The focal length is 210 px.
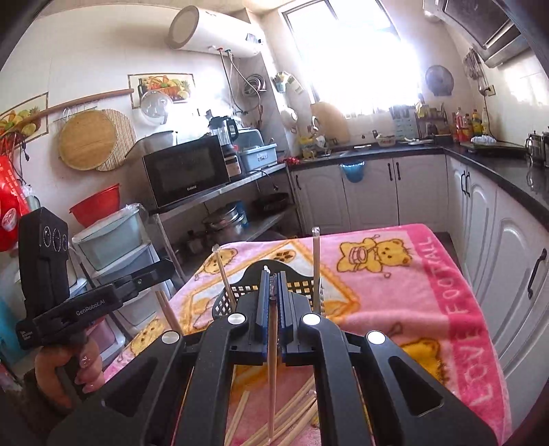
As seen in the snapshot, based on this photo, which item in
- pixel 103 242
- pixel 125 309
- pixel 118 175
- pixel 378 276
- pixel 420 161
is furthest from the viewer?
pixel 420 161

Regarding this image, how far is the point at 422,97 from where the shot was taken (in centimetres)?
125.0

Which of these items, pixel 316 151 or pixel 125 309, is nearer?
pixel 125 309

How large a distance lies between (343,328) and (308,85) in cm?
222.3

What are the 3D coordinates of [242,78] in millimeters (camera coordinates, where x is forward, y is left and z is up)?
(1570, 270, 1343)

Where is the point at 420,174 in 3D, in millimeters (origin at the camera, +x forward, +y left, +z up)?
(1155, -1020, 351)

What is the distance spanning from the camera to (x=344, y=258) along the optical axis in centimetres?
55.8

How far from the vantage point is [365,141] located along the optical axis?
5.764 feet

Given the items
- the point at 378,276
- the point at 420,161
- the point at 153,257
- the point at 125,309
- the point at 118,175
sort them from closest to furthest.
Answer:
the point at 378,276, the point at 125,309, the point at 153,257, the point at 118,175, the point at 420,161

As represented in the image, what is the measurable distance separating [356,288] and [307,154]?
1.740 meters

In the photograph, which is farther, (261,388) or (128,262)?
(128,262)

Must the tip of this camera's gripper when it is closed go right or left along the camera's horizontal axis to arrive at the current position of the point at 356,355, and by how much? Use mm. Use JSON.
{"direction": "right", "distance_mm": 31}

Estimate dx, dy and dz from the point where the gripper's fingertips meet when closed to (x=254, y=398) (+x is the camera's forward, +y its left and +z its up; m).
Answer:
(0.117, 0.029, -0.234)

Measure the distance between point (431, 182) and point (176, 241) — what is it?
1.769 meters

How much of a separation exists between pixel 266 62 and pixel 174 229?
1782 mm

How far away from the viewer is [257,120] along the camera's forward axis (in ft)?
6.057

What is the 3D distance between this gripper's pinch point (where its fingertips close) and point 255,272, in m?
0.227

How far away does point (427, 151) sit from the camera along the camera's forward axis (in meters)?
1.067

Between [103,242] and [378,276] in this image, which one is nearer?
[378,276]

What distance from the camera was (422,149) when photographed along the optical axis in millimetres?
1081

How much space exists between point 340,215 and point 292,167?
0.560 metres

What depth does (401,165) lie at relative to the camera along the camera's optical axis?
1.211 meters

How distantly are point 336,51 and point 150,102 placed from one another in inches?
72.21

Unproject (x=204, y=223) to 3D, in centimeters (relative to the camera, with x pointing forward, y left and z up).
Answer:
(119.5, 39.9, 1.6)

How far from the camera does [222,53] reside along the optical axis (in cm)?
133.8

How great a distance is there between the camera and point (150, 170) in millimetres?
811

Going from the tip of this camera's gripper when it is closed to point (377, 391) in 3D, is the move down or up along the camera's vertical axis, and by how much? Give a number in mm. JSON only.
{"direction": "down", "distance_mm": 16}
